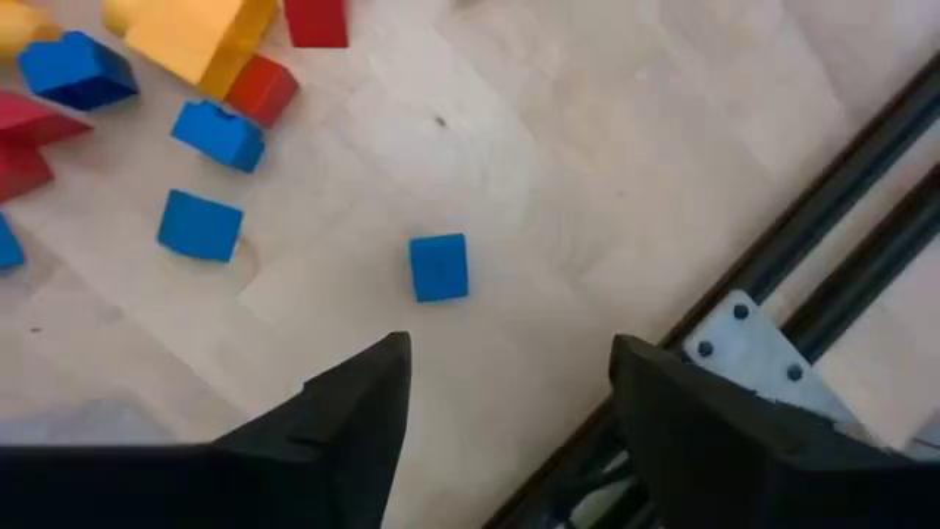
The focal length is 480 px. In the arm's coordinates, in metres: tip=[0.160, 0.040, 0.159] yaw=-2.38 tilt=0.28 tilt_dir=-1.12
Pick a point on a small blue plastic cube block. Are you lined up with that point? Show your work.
Small blue plastic cube block: at (438, 268)
Spot straight below the gripper: (464, 270)
Gap right in the image ≈ -0.015 m
Gap up in the image ≈ 0.002 m
Image right, in the arm's axes = (cos(yaw), sin(yaw)) = (cos(-2.38), sin(-2.38)) = (-0.724, -0.690)
Image up, in the arm's axes = (-sin(yaw), cos(yaw)) = (0.690, -0.724)
Move = gap right * image right + gap up * image up = -0.015 * (-0.724, -0.690) + 0.002 * (0.690, -0.724) = (0.012, 0.009) m
Target = tip + move = (0.160, 0.040) + (0.012, 0.009) = (0.172, 0.049) m
Length of the move = sqrt(0.012^2 + 0.009^2) = 0.015 m
Lined up (within 0.02 m)? 0.015 < 0.02, so yes
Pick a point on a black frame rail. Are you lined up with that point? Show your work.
Black frame rail: at (823, 279)
Spot straight below the gripper: (464, 270)
Gap right in the image ≈ 0.238 m
Gap up in the image ≈ -0.010 m
Image right, in the arm's axes = (cos(yaw), sin(yaw)) = (cos(-2.38), sin(-2.38)) = (-0.724, -0.690)
Image up, in the arm's axes = (-sin(yaw), cos(yaw)) = (0.690, -0.724)
Move = gap right * image right + gap up * image up = 0.238 * (-0.724, -0.690) + (-0.010) * (0.690, -0.724) = (-0.179, -0.157) m
Target = tip + move = (0.160, 0.040) + (-0.179, -0.157) = (-0.019, -0.117) m
Length of the move = sqrt((-0.179)^2 + (-0.157)^2) = 0.238 m
Lined up (within 0.02 m)? 0.238 >= 0.02, so no
